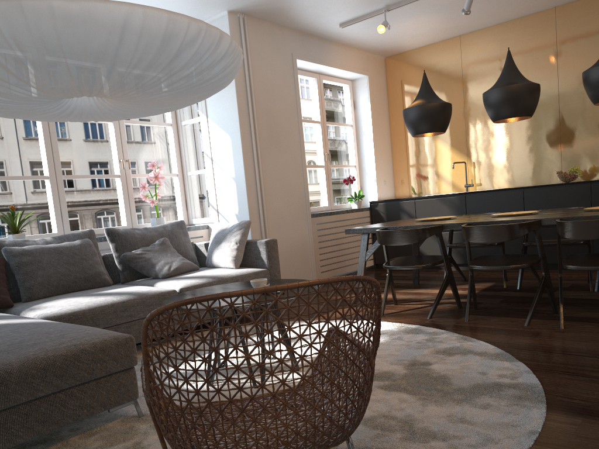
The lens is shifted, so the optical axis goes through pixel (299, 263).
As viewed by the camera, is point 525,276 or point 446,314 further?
point 525,276

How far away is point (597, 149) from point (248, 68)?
3.79m

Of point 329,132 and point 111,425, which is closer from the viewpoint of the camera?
point 111,425

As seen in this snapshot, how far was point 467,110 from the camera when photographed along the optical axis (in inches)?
251

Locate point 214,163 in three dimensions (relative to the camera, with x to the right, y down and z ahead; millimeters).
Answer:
(-868, -1014, 5275)

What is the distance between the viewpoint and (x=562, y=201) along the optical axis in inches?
205

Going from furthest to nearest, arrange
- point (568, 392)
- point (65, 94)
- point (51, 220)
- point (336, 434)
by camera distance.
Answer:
1. point (51, 220)
2. point (568, 392)
3. point (65, 94)
4. point (336, 434)

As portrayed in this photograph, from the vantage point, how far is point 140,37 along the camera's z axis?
183 cm

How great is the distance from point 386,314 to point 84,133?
171 feet

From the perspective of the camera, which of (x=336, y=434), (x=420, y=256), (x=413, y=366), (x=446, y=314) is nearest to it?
(x=336, y=434)

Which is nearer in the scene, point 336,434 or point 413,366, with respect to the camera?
point 336,434

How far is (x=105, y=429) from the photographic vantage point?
90.1 inches

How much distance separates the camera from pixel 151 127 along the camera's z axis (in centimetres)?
5175

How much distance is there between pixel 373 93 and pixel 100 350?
18.2 ft

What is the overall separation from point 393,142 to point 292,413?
245 inches

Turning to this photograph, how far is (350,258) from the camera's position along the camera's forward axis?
6352 mm

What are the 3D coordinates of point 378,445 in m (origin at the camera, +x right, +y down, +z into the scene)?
(0.29, 0.67, 1.90)

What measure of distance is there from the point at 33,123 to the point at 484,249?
2045 inches

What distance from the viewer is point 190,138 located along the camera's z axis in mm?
31160

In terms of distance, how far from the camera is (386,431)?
201 centimetres

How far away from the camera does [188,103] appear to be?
257 centimetres

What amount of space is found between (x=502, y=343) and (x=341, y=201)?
5023cm

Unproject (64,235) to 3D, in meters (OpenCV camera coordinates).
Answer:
(-1.86, -0.22, 4.09)
